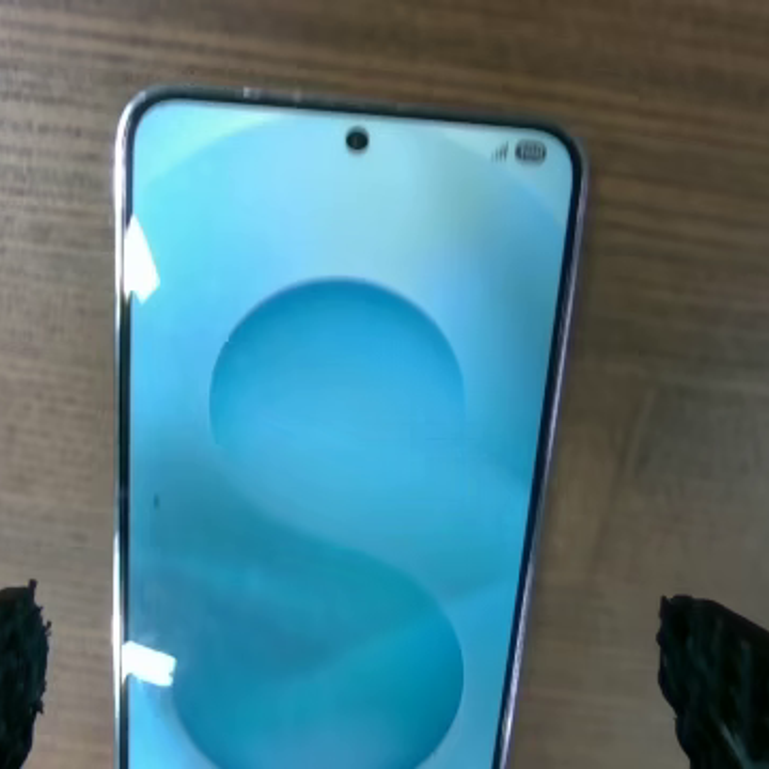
**how far should the hand go to the side and up or down to be in front of the phone @ x=349, y=233
Write numbers in words.**
left: zero inches and up: two inches

